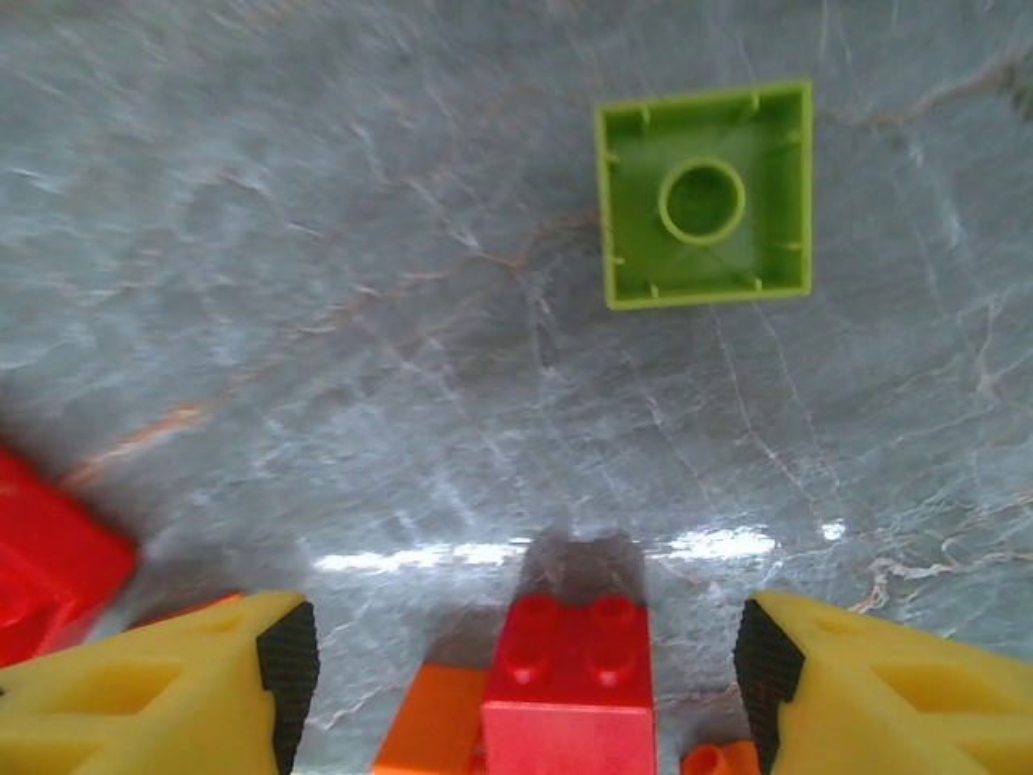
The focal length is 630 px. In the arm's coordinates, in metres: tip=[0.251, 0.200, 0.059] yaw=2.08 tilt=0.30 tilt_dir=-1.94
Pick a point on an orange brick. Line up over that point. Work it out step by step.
Orange brick: pixel (433, 727)
Spot straight below the gripper: (565, 498)
Offset right in the image ≈ -0.025 m
Offset up in the image ≈ -0.047 m
Image right, in the arm's axes = (cos(yaw), sin(yaw)) = (cos(2.08), sin(2.08)) = (-0.487, 0.873)
Image up, in the arm's axes = (-sin(yaw), cos(yaw)) = (-0.873, -0.487)
Move = offset right × image right + offset up × image up = -0.025 × (-0.487, 0.873) + (-0.047) × (-0.873, -0.487) = (0.053, 0.001) m
Target = tip + move = (0.251, 0.200) + (0.053, 0.001) = (0.304, 0.201) m
Length of the move = √(0.053² + 0.001²) = 0.053 m
Lined up before moving (within 0.02 m)? 0.053 ≥ 0.02, so no
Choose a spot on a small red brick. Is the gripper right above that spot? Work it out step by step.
Small red brick: pixel (568, 654)
Spot straight below the gripper: (565, 498)
Offset right in the image ≈ 0.003 m
Offset up in the image ≈ -0.025 m
Image right, in the arm's axes = (cos(yaw), sin(yaw)) = (cos(2.08), sin(2.08)) = (-0.487, 0.873)
Image up, in the arm's axes = (-sin(yaw), cos(yaw)) = (-0.873, -0.487)
Move = offset right × image right + offset up × image up = 0.003 × (-0.487, 0.873) + (-0.025) × (-0.873, -0.487) = (0.020, 0.015) m
Target = tip + move = (0.251, 0.200) + (0.020, 0.015) = (0.271, 0.215) m
Length of the move = √(0.020² + 0.015²) = 0.025 m
Lined up (within 0.02 m)? 0.025 ≥ 0.02, so no
